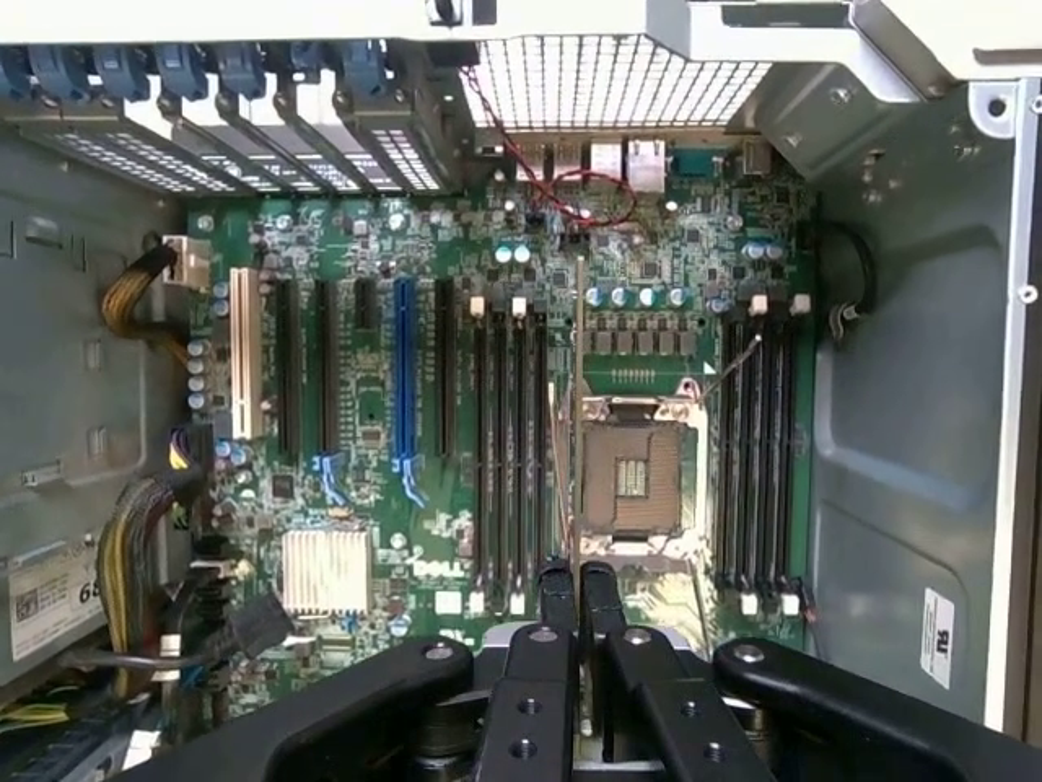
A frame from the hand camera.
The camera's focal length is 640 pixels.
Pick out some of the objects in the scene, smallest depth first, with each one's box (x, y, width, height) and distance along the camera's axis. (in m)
yellow black cable bundle: [98, 463, 101, 236]; 0.256 m
yellow black cable bundle: [101, 244, 86, 119]; 0.264 m
yellow black cable bundle: [0, 686, 80, 49]; 0.277 m
yellow black cable bundle: [168, 428, 24, 43]; 0.301 m
black memory slot: [775, 321, 21, 261]; 0.319 m
black memory slot: [736, 324, 21, 267]; 0.319 m
black memory slot: [755, 324, 23, 276]; 0.319 m
black memory slot: [435, 279, 23, 179]; 0.322 m
black memory slot: [316, 280, 24, 173]; 0.322 m
blue expansion slot: [392, 277, 33, 230]; 0.324 m
black memory slot: [532, 313, 18, 251]; 0.326 m
black memory slot: [720, 323, 22, 265]; 0.327 m
black memory slot: [274, 280, 29, 183]; 0.327 m
metal CPU socket: [583, 422, 101, 116]; 0.328 m
green motherboard: [189, 150, 625, 562]; 0.329 m
black memory slot: [492, 311, 21, 289]; 0.330 m
black memory slot: [513, 318, 19, 272]; 0.331 m
black memory slot: [472, 321, 21, 267]; 0.332 m

